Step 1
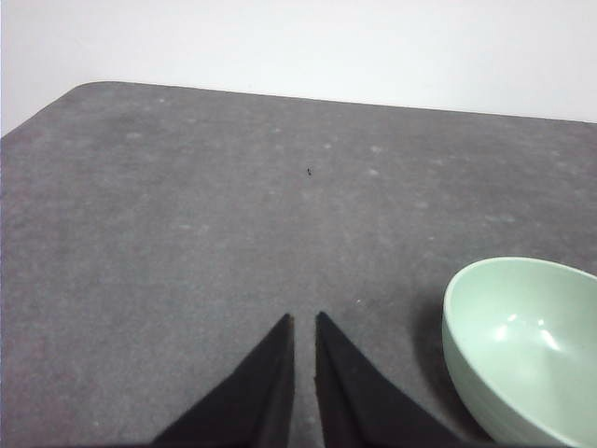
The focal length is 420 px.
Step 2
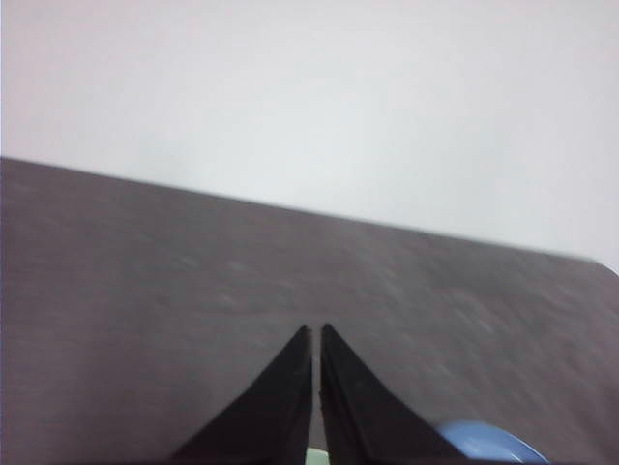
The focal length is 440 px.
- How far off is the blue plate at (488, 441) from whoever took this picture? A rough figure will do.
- 50 centimetres
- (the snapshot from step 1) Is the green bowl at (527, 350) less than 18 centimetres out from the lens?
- no
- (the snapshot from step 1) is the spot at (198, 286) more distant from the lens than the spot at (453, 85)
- no
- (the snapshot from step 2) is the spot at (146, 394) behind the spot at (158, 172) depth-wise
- no
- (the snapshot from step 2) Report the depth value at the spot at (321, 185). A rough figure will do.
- 81 centimetres
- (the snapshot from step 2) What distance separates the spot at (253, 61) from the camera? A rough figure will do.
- 66 centimetres
